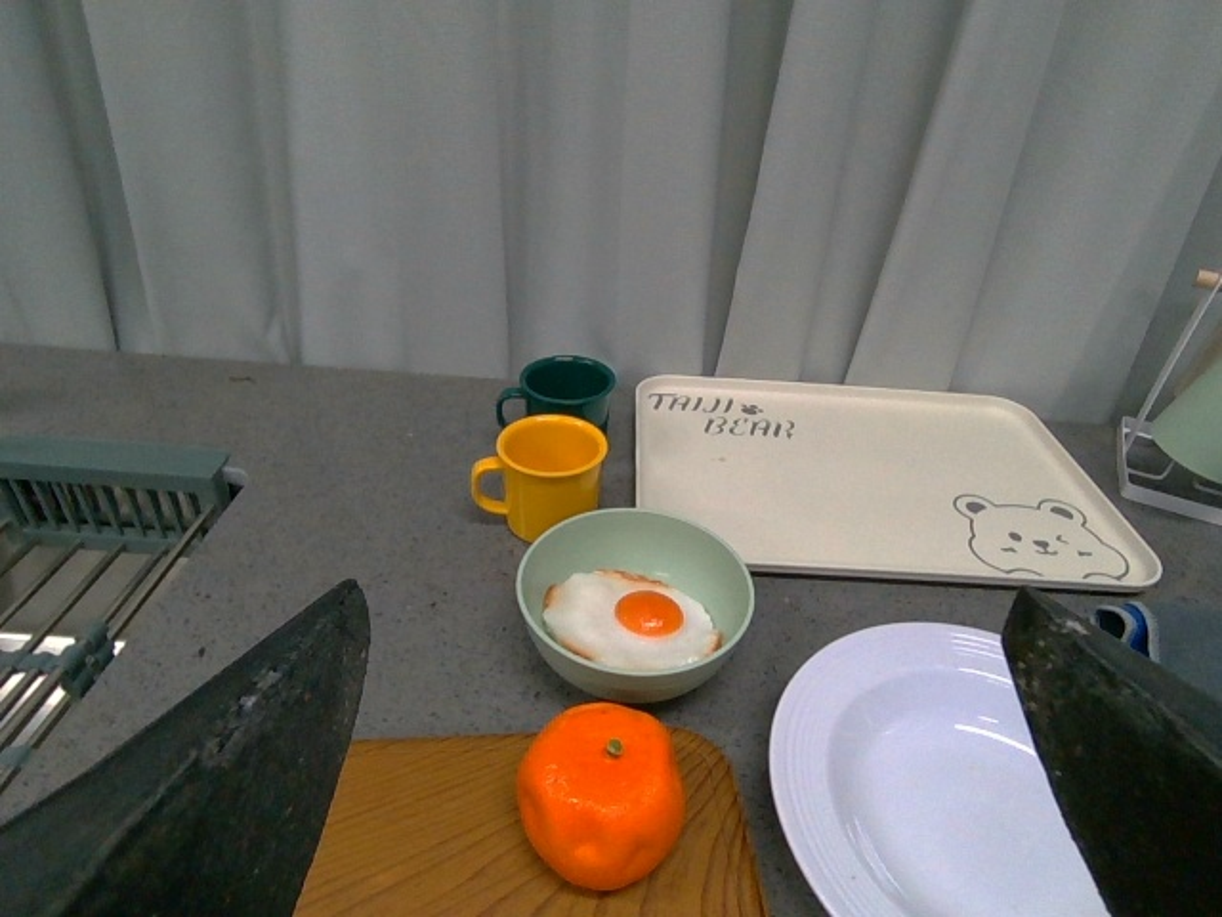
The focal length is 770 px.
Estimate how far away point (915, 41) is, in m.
0.583
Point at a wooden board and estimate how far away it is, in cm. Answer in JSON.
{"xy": [422, 835], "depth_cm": 34.8}
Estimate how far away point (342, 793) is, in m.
0.364
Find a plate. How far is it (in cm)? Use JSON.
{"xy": [919, 810], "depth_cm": 38.0}
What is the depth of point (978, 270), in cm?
66.2
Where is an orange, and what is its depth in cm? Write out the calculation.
Pixel: (600, 784)
Endpoints: (520, 814), (680, 777)
Size in pixels = sqrt((680 - 520)^2 + (814 - 777)^2) = 164 px
Real size ≈ 7.0 cm
Distance = focal length * real size / size in pixels = 770 * 7.0 / 164 = 32.9 cm
